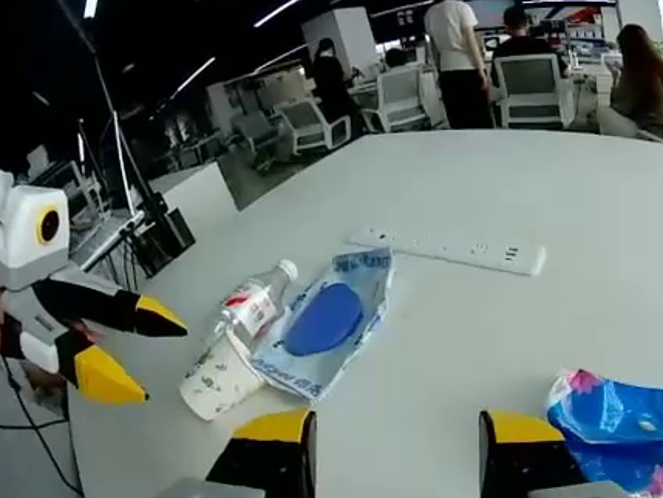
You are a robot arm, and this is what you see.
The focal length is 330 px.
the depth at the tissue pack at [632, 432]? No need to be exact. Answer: It's roughly 0.12 m from the lens.
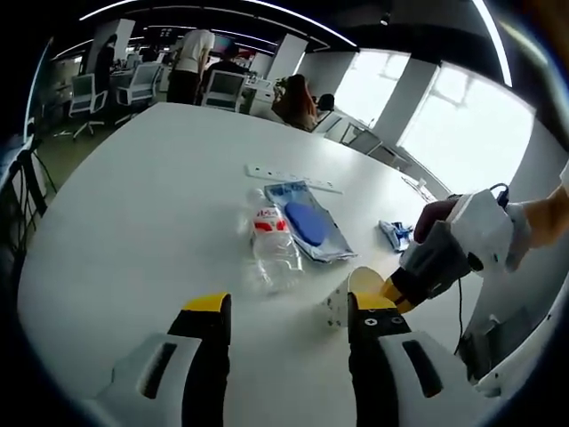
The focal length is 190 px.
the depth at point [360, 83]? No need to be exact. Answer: It's roughly 3.15 m from the lens.
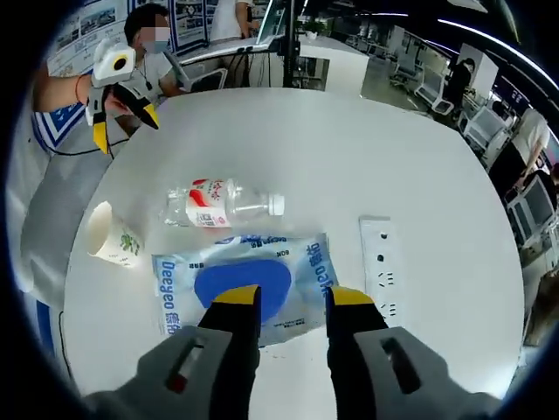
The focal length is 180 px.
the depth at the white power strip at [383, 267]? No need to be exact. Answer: It's roughly 0.21 m from the lens.
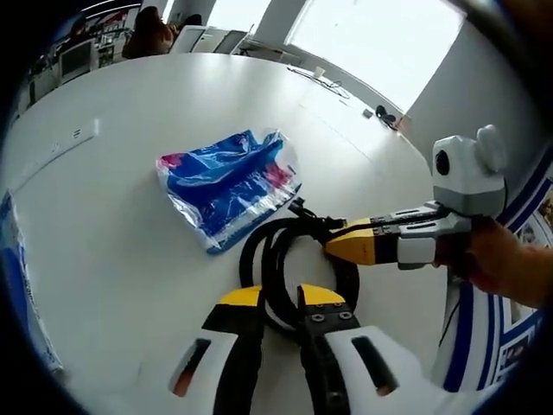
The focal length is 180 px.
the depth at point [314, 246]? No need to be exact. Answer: It's roughly 0.17 m from the lens.
